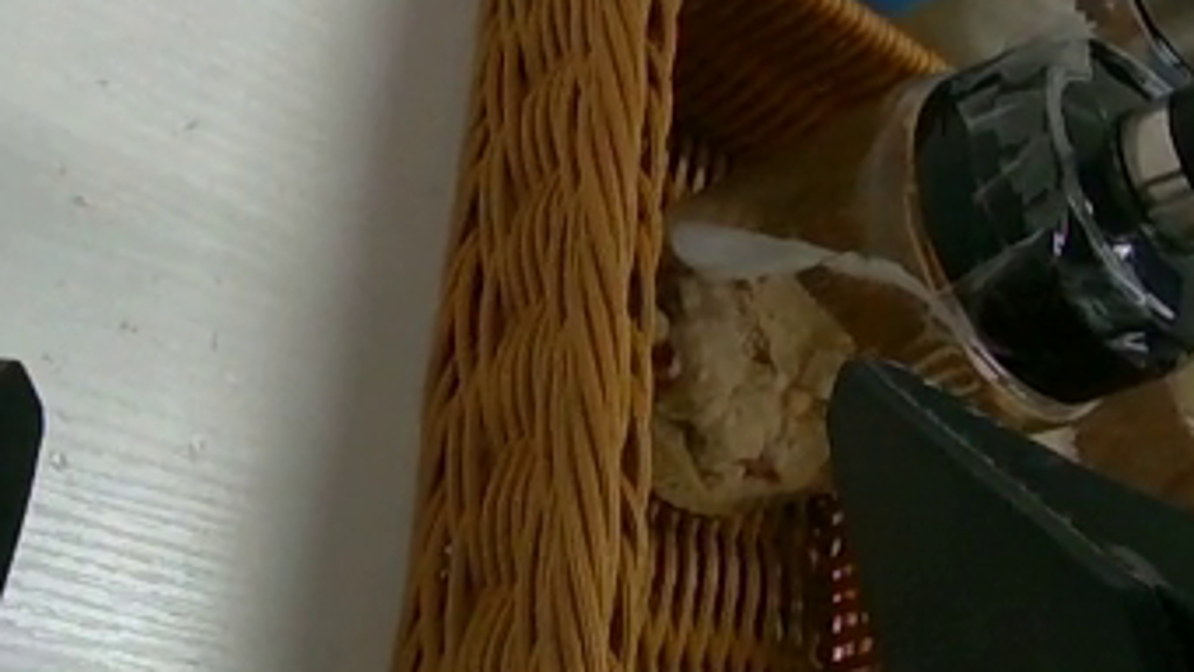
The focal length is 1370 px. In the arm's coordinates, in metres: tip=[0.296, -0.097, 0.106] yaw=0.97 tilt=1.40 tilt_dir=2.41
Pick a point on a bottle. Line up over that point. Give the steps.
Bottle: pixel (1013, 229)
Spot straight below the gripper: (92, 564)
Gap right in the image ≈ 0.093 m
Gap up in the image ≈ 0.041 m
Image right, in the arm's axes = (cos(yaw), sin(yaw)) = (cos(0.97), sin(0.97)) = (0.565, 0.825)
Image up, in the arm's axes = (-sin(yaw), cos(yaw)) = (-0.825, 0.565)
Move = gap right × image right + gap up × image up = 0.093 × (0.565, 0.825) + 0.041 × (-0.825, 0.565) = (0.019, 0.100) m
Target = tip + move = (0.296, -0.097) + (0.019, 0.100) = (0.315, 0.003) m
Distance to move = √(0.019² + 0.100²) = 0.102 m
Lined up to begin with (within 0.02 m)? 0.102 ≥ 0.02, so no
